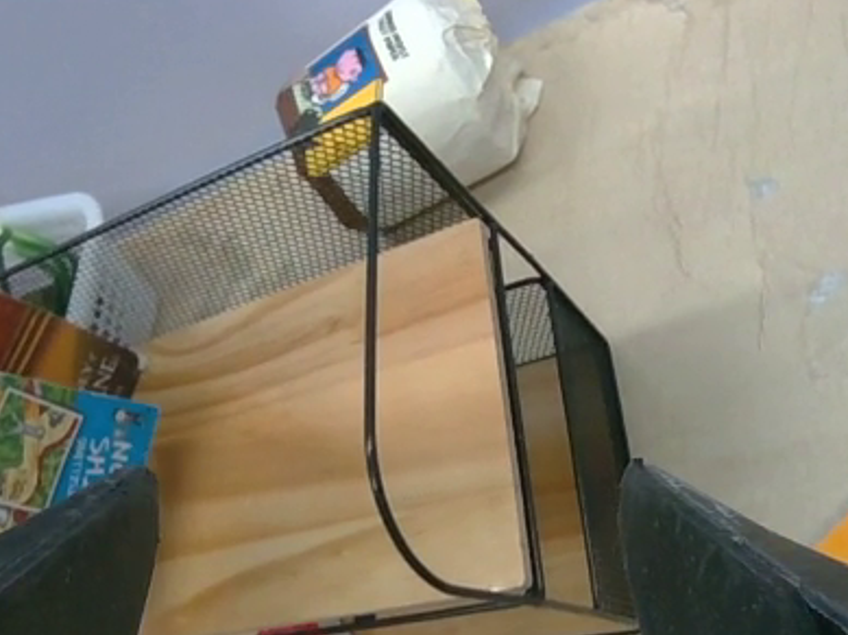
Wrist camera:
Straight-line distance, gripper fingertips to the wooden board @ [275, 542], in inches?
roughly 8.6 inches

